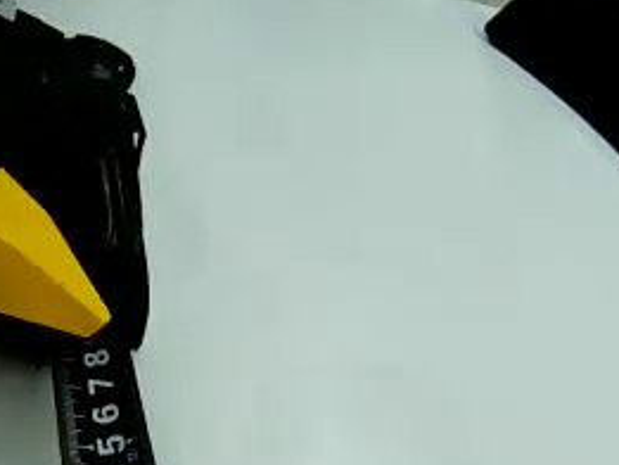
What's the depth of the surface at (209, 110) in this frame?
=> 9.8in
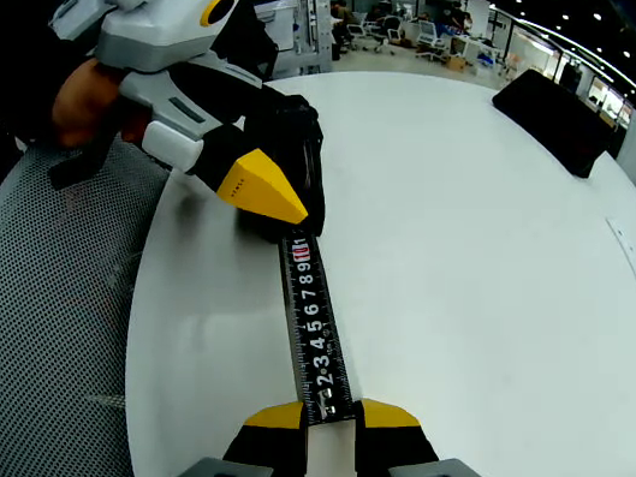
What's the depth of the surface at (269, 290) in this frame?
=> 6.0in
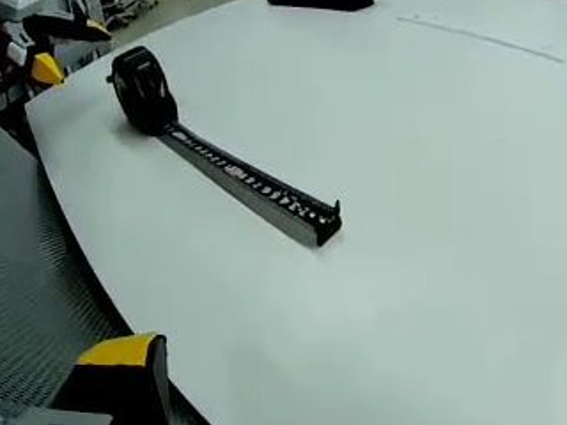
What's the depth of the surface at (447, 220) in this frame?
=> 9.3in
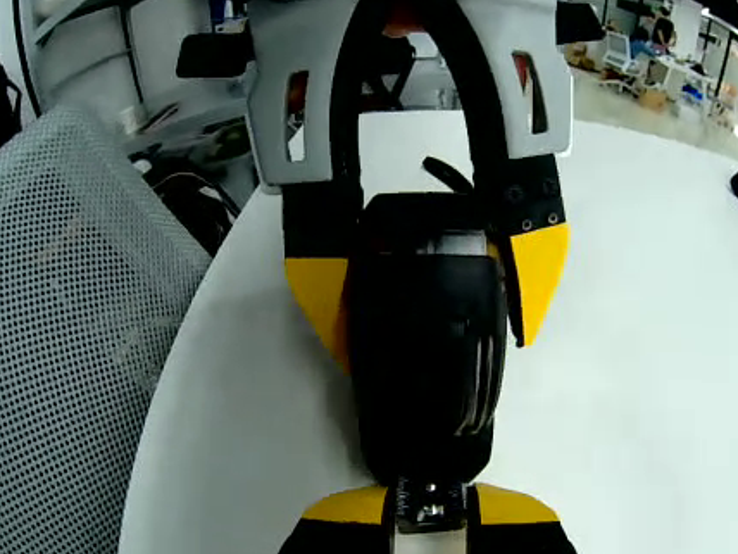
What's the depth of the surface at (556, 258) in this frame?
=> 4.1in
